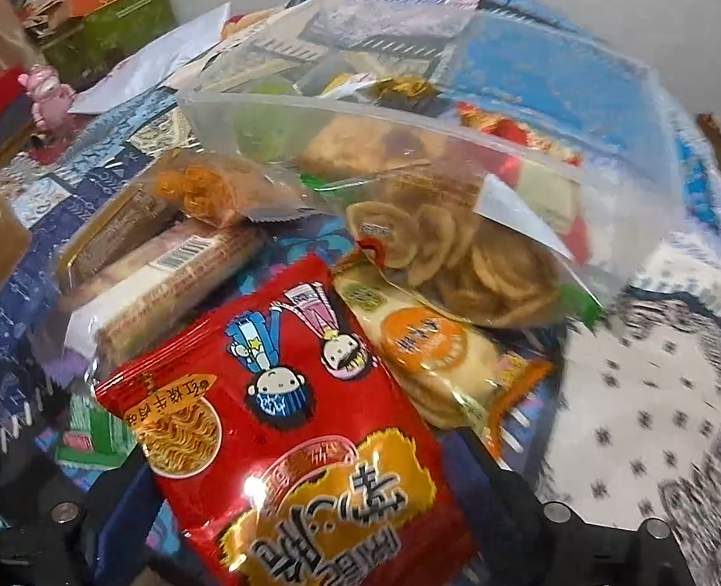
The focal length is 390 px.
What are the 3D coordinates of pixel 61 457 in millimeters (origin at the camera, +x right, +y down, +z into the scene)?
(-124, 67, 118)

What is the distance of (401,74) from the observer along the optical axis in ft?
0.97

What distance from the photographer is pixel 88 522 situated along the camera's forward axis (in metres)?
0.06

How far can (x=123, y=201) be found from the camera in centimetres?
18.8

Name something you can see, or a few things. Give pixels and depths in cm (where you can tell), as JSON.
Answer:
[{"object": "red noodle packet", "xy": [301, 471], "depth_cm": 9.2}, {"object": "clear bin", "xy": [383, 122]}]

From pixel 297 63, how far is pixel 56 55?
1.49m

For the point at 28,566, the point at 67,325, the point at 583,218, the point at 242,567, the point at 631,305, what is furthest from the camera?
the point at 631,305

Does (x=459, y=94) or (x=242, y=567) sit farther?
(x=459, y=94)

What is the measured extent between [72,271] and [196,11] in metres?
1.71

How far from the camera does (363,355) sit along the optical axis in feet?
0.38

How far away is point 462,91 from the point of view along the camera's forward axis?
270 mm

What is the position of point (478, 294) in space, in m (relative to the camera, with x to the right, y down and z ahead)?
(0.041, 0.000, 0.133)

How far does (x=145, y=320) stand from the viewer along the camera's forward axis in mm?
128

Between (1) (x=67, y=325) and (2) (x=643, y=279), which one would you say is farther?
(2) (x=643, y=279)

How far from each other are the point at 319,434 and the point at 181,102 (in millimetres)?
194

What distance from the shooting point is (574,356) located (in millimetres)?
143

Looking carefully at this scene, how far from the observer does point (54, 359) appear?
0.362 feet

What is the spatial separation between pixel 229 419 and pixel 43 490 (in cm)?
10.8
